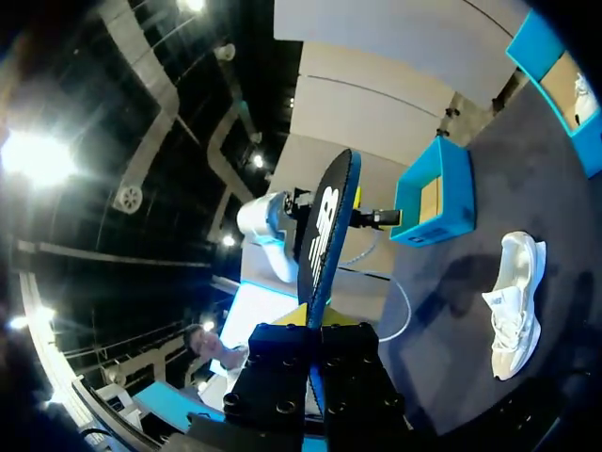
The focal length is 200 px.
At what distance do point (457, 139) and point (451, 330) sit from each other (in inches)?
80.48

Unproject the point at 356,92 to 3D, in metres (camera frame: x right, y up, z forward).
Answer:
(0.471, 1.543, 1.777)

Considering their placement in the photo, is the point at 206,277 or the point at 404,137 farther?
the point at 206,277

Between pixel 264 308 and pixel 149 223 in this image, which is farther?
pixel 149 223

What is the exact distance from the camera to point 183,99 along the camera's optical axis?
2.765 metres

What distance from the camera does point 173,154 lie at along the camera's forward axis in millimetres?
3126

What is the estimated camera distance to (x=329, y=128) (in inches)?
85.83

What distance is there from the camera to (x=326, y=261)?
9.0 cm

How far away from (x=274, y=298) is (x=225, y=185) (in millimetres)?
3999

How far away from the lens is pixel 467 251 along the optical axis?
0.463 metres

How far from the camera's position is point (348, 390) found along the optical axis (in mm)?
53

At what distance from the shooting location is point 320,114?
2.065m

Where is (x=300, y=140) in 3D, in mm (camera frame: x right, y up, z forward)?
(-178, 1149, 2324)

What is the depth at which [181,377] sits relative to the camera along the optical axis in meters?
3.828

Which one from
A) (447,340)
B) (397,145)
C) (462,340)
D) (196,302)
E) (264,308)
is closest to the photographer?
(462,340)

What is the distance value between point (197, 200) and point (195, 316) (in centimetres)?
333.4

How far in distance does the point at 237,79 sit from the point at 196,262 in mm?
4700
